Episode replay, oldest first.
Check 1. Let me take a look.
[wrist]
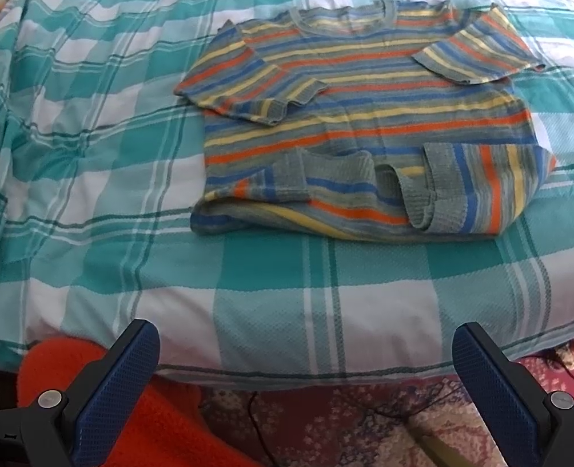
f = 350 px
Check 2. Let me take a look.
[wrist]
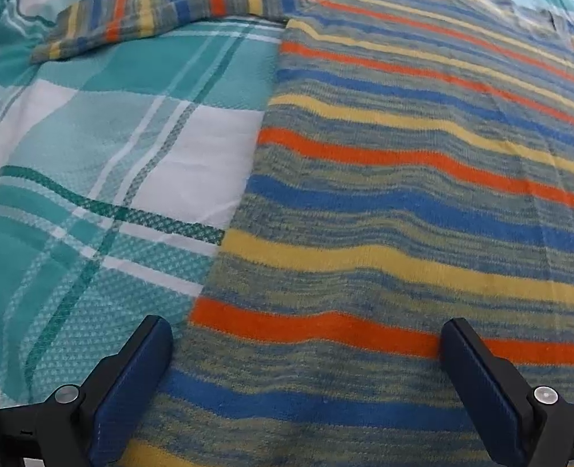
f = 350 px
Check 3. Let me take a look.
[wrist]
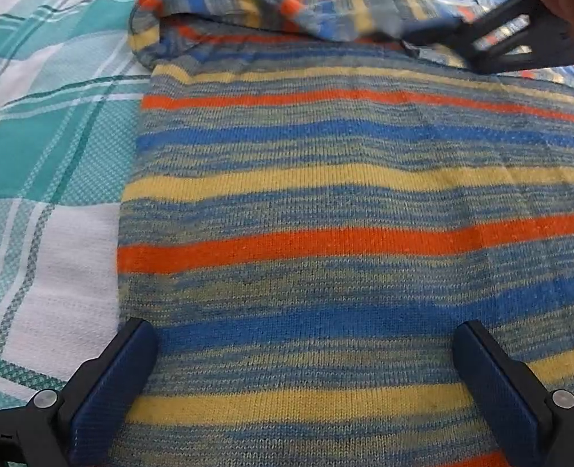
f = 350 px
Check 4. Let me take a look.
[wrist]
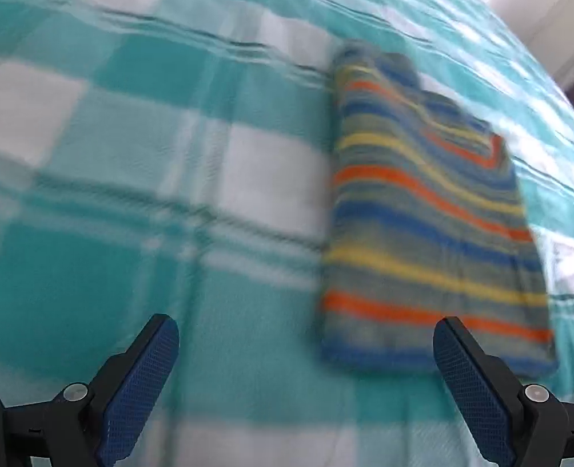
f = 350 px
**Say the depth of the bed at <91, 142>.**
17.4 cm

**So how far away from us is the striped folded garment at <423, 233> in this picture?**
21.0 cm

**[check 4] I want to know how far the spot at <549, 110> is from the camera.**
56.8 cm

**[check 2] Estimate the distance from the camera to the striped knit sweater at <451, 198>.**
13.9 cm

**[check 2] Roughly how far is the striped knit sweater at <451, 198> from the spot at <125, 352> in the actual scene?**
13.6 cm

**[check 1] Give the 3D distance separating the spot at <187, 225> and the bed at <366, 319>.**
18.6 cm

